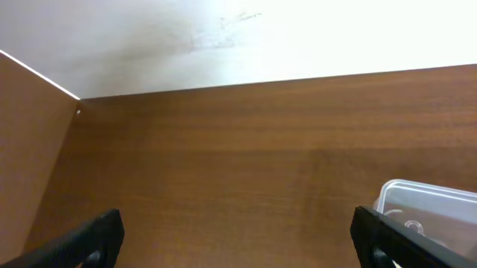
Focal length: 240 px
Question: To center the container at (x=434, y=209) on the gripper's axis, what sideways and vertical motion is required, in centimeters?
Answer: 27.0 cm to the right, 16.6 cm down

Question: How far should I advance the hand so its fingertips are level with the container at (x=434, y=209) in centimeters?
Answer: 18.1 cm

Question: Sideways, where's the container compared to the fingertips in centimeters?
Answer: 27.0 cm to the right

